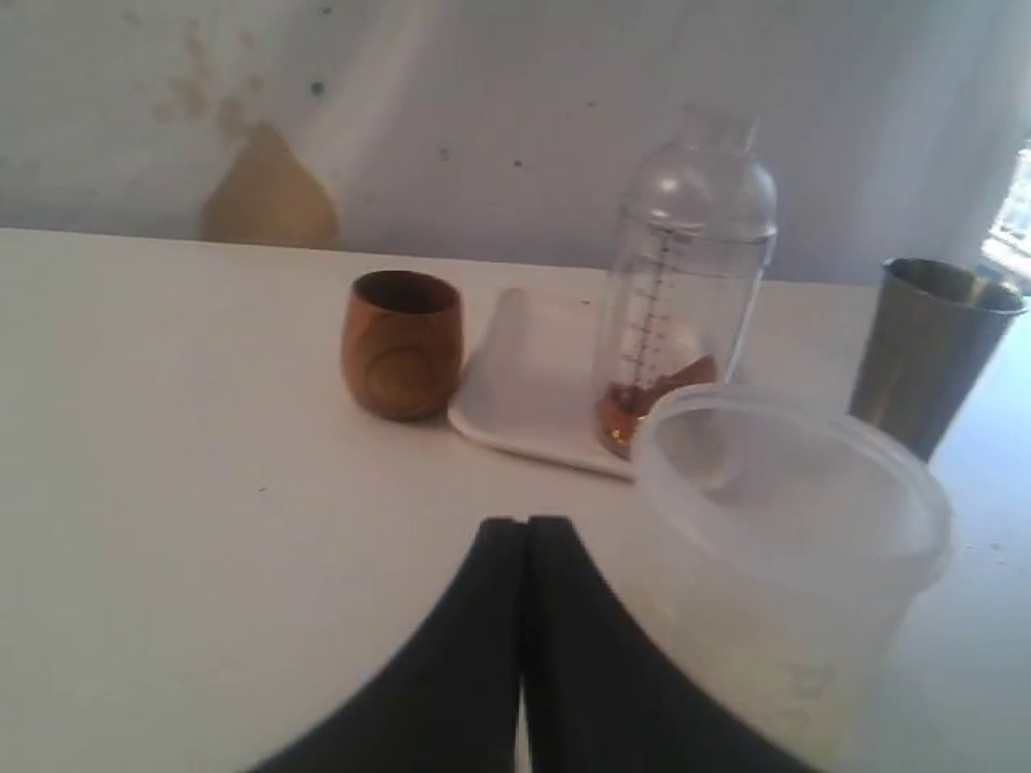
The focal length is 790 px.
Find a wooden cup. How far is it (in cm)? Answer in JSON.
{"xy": [403, 326], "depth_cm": 39.2}
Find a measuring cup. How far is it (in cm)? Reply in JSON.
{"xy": [785, 604], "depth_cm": 20.9}
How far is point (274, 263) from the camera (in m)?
0.585
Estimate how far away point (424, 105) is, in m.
0.595
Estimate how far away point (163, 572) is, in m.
0.300
